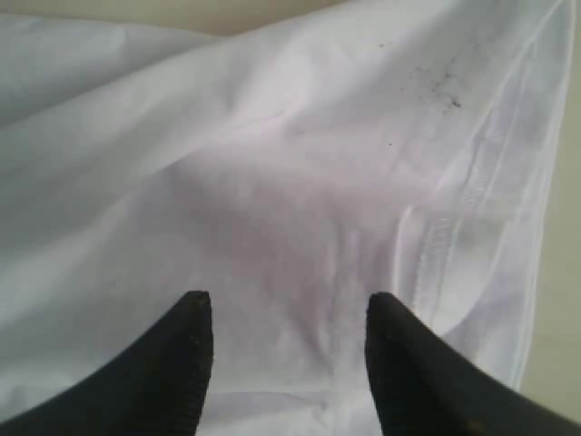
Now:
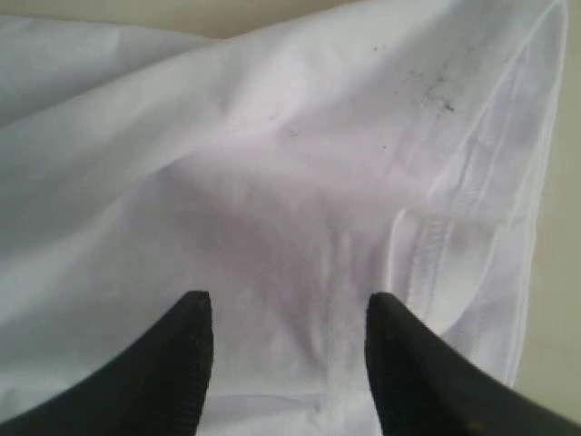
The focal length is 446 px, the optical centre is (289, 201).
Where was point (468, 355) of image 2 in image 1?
[474, 353]
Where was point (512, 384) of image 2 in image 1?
[519, 381]
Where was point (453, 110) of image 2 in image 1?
[460, 106]
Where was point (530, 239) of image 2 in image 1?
[538, 236]
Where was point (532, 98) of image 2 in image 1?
[539, 94]
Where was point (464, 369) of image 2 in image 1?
on the gripper
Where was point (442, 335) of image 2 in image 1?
[447, 333]
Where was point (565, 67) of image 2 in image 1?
[572, 62]
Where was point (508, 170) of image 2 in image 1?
[516, 167]
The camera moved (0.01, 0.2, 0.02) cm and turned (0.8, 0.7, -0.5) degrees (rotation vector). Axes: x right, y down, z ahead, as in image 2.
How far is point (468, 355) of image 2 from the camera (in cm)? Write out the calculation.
Same point in image 1: (474, 353)
Lens distortion: small
With the camera's turn undone = (474, 353) rotated by (-0.8, -0.7, 0.5) degrees = (467, 361)
Parallax in y = 361 − 355 = 6 px, too small to triangulate
Depth by eye ≈ 17.4 cm
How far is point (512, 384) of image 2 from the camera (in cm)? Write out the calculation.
Same point in image 1: (519, 381)
Lens distortion: small
With the camera's turn undone = (519, 381) rotated by (-0.8, -0.7, 0.5) degrees = (512, 389)
Parallax in y = 389 − 384 = 5 px, too small to triangulate
Depth by eye ≈ 17.1 cm
